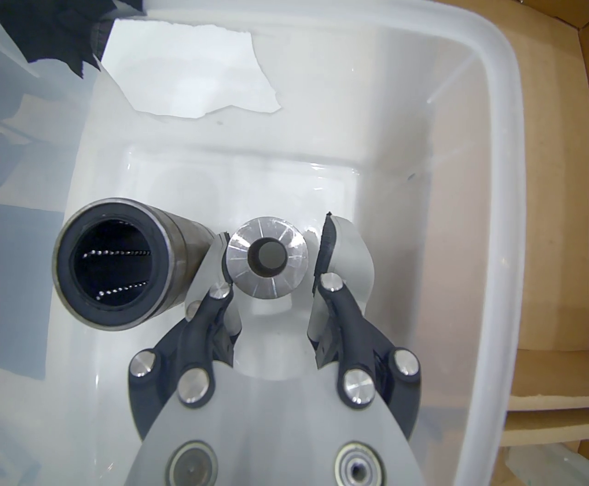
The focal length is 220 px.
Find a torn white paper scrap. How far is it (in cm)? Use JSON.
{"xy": [176, 70], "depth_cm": 8.8}
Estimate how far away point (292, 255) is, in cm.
9.8
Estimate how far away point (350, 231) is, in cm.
10.7
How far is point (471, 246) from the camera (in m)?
0.064
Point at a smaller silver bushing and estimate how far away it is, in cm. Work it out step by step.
Pixel: (267, 252)
Edges: (226, 257), (308, 257)
Size in the image = 308 − 226 = 82 px
Physical size ≈ 3.7 cm
Depth = focal length × physical size ÷ size in the image = 220 × 3.7 ÷ 82 = 9.9 cm
